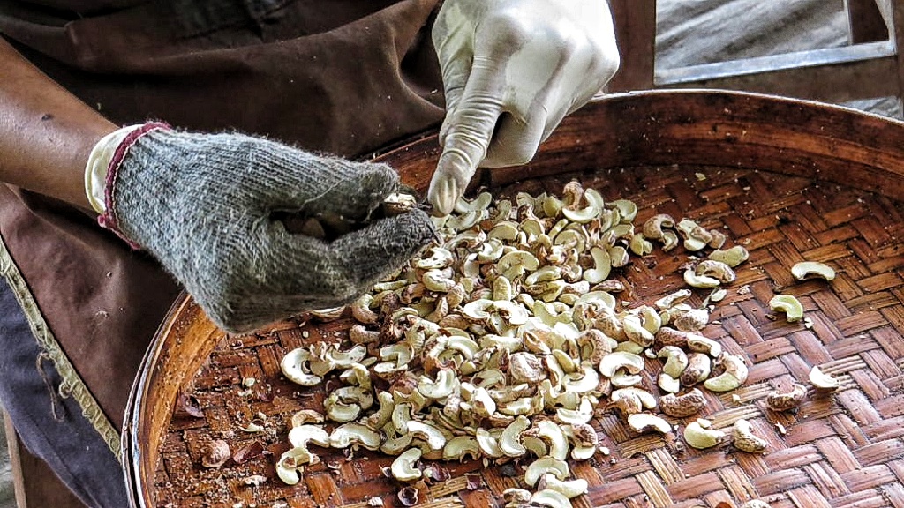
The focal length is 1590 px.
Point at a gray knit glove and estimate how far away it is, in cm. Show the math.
Location: (240, 224)
Edges: (108, 189), (409, 257)
Span in pixels = √((409 - 108)² + (257 - 189)²) = 309 px
Real span ≈ 16.5 cm
Depth = focal length × real span / span in pixels = 1590 × 16.5 / 309 = 84.9 cm
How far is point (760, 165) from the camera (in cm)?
110.0
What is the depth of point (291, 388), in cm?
98.2
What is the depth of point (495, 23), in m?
0.96
